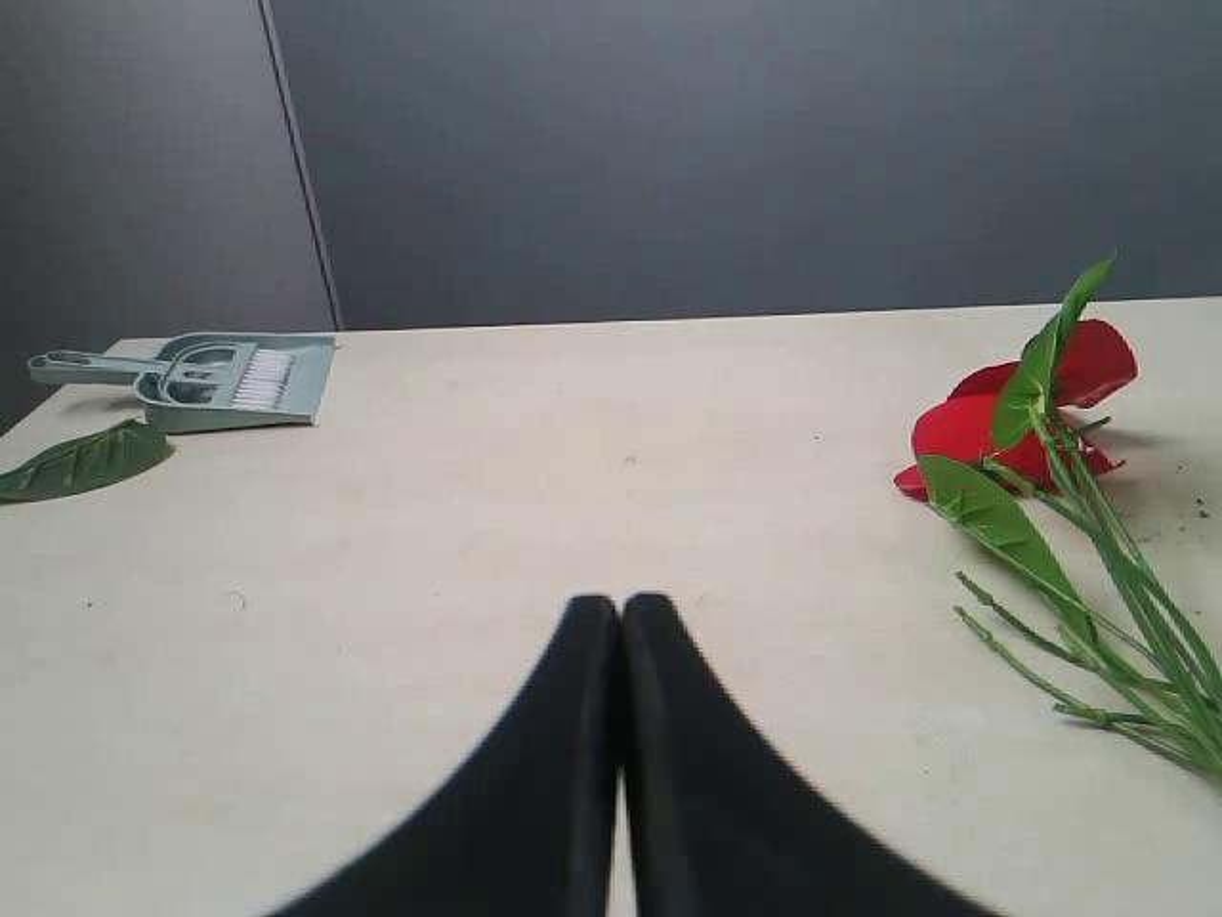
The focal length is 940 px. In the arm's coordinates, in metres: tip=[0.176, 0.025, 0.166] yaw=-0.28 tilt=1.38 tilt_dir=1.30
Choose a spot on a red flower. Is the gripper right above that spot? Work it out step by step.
Red flower: at (1096, 362)
Where the gripper would land: below the picture
Error right in the picture ≈ 0.237 m
Error up in the picture ≈ 0.331 m
Picture right, in the arm's axes = (cos(yaw), sin(yaw)) = (cos(-0.28), sin(-0.28)) = (0.961, -0.276)
Picture up, in the arm's axes = (-sin(yaw), cos(yaw)) = (0.276, 0.961)
Move = error right × picture right + error up × picture up = 0.237 × (0.961, -0.276) + 0.331 × (0.276, 0.961) = (0.319, 0.253) m
Goal = tip + move = (0.176, 0.025) + (0.319, 0.253) = (0.495, 0.278) m
Distance to move = √(0.319² + 0.253²) = 0.407 m
Lined up (within 0.02 m)? 0.407 ≥ 0.02, so no
